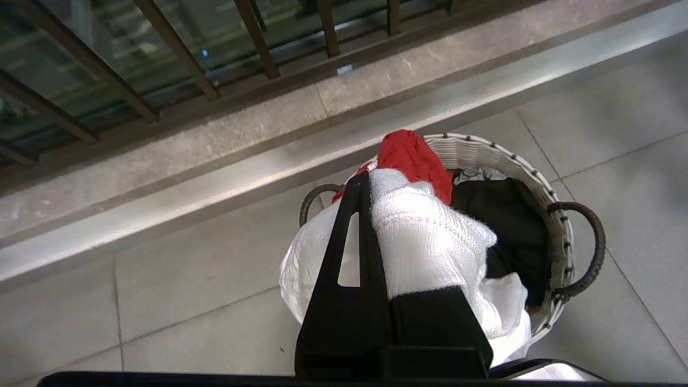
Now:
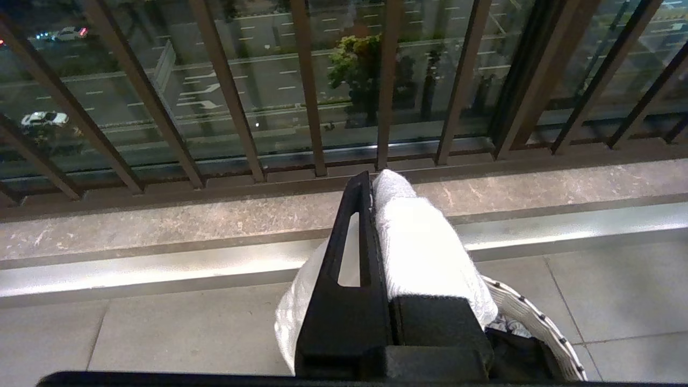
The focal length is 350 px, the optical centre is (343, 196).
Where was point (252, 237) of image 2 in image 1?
[225, 157]
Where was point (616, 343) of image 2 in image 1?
[589, 171]
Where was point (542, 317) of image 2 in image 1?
[513, 157]
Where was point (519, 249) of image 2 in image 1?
[490, 107]
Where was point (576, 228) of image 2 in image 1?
[543, 71]
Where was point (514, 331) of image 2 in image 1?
[490, 178]
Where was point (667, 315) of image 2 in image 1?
[633, 135]
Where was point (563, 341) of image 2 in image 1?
[534, 172]
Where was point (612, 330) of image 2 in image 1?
[585, 161]
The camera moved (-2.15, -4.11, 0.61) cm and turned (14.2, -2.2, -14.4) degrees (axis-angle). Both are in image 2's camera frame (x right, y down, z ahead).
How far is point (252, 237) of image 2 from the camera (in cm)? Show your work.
Match in image 1: (225, 157)
Lens distortion: small
With the camera's turn undone = (225, 157) rotated by (-14.2, 2.2, 14.4) degrees = (243, 217)
Parallax in y = 217 - 237 = -20 px
Pixels from centre = 217 - 196 = 21 px
Depth = (focal length * move down - pixels from centre * move ahead) / parallax = (350 * (-4.11) - 21 * 0.61) / (-20) = (-1438.5 - 12.81) / (-20) = -1451.31 / (-20) = 72.6 cm
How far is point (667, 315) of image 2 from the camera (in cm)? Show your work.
Match in image 1: (633, 135)
Lens distortion: too large to triangulate
Estimated depth ≈ 84.7 cm
